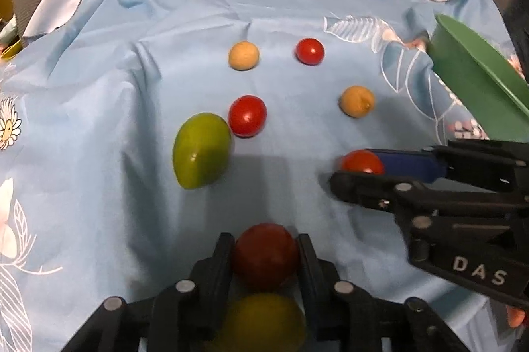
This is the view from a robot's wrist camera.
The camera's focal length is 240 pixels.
If I'm looking through this camera, how far away is the yellow-green fruit @ x=256, y=332?
A. 1.5 in
B. 3.1 in
-> B
Which sits closer to the camera, the dark red tomato or the blue floral cloth, in this frame?
A. the blue floral cloth
B. the dark red tomato
-> B
Depth reading at the glossy green fruit @ x=201, y=149?
A. 7.4 in
B. 11.1 in
C. 4.9 in
-> C
will need to grip the dark red tomato, how wide is it
A. 2.0 in
B. 1.2 in
-> B
